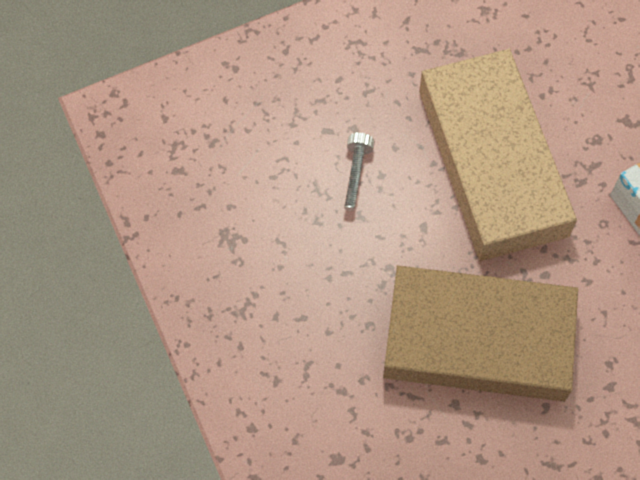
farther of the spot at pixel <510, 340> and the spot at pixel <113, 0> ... the spot at pixel <113, 0>
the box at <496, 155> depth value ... 24.4 in
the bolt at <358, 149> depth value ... 25.1 in
